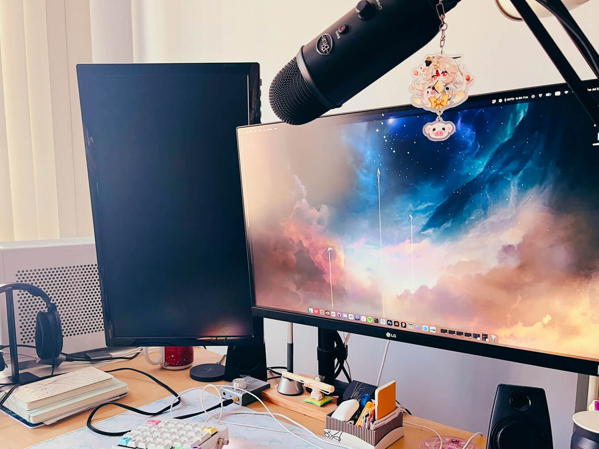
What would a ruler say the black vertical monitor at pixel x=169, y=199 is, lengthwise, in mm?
498 millimeters.

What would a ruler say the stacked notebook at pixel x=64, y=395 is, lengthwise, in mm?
207 millimeters.

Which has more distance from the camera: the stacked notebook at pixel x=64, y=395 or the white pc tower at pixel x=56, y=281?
The white pc tower.

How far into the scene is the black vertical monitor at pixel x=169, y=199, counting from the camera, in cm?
130.9 centimeters.

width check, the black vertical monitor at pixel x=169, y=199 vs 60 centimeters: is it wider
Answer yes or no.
No.

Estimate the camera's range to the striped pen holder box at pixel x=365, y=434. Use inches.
43.2 inches.

